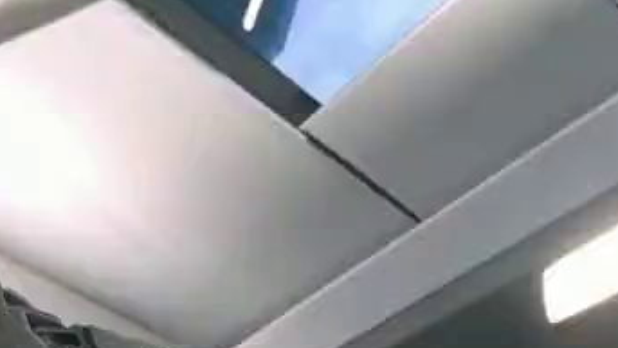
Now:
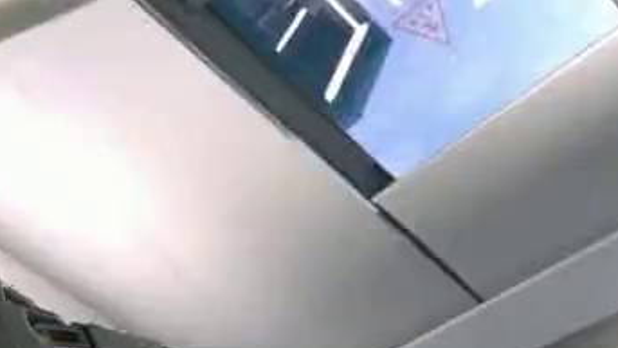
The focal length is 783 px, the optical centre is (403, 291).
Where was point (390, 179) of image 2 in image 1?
[316, 105]
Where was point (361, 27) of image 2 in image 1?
out of view
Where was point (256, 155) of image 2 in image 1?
[176, 92]
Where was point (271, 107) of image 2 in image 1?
[193, 45]
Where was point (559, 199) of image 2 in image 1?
[489, 110]
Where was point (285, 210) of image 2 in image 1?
[213, 146]
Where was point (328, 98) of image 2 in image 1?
[247, 27]
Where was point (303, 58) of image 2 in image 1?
out of view
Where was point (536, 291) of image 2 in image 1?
[474, 205]
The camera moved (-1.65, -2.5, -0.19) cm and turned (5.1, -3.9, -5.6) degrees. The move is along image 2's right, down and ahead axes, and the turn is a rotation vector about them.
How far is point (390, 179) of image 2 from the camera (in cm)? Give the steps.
Match in image 1: (316, 105)
Lens distortion: small
Without the rotation = (316, 105) rotated by (-5.1, 3.9, 5.6) degrees = (385, 173)
Parallax in y = 173 - 179 = -6 px, too small to triangulate
Depth by eye: about 309.2 cm
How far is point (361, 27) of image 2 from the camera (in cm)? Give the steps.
Match in image 1: out of view, so can't triangulate
Depth by eye: about 276.6 cm
